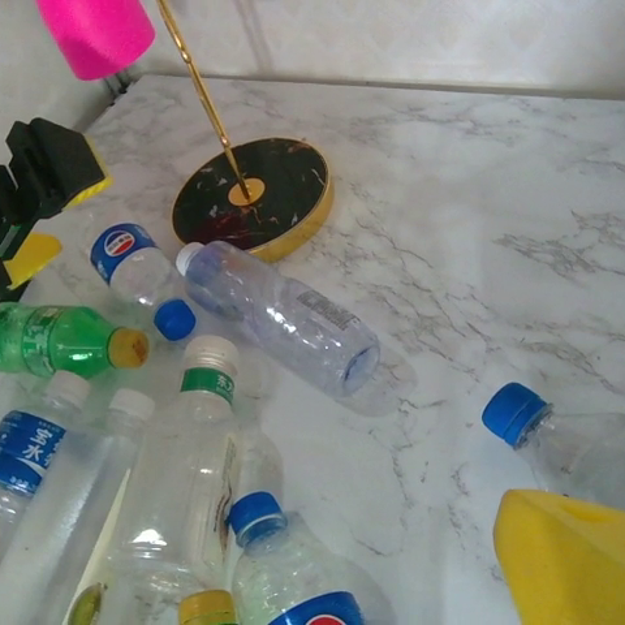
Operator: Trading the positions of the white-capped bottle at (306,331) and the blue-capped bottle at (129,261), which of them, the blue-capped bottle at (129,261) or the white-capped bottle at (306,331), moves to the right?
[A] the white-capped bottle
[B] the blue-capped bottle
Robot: B
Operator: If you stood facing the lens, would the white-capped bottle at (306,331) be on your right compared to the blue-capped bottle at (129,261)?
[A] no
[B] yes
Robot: A
